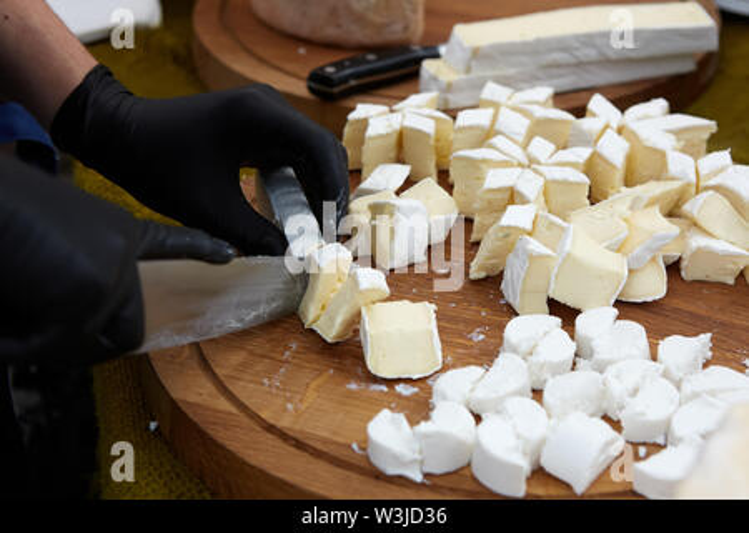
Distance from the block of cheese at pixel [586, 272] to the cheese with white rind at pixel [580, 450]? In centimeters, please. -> 12.7
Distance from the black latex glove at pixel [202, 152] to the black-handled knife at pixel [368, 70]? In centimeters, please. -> 19.5
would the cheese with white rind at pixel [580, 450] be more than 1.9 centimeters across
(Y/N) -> Y
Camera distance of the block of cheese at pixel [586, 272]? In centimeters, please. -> 67.9
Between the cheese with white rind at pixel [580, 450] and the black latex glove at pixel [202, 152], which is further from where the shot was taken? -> black latex glove
